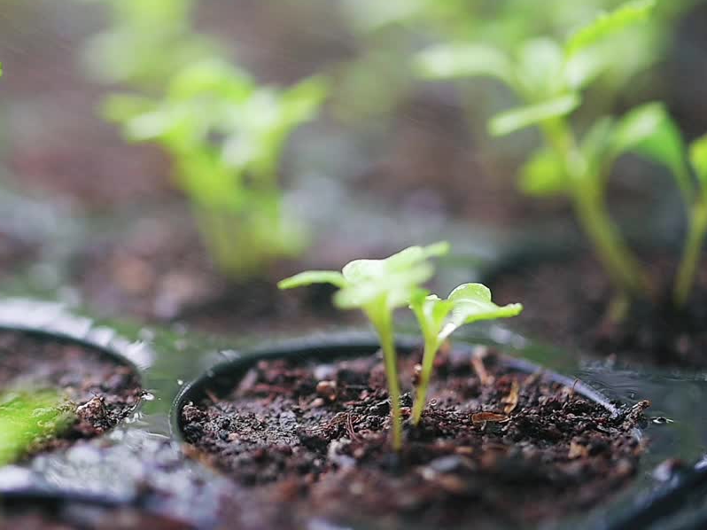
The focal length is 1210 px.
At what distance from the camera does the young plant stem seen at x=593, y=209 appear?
around 17.1 cm

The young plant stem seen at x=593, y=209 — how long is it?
around 2.7 cm

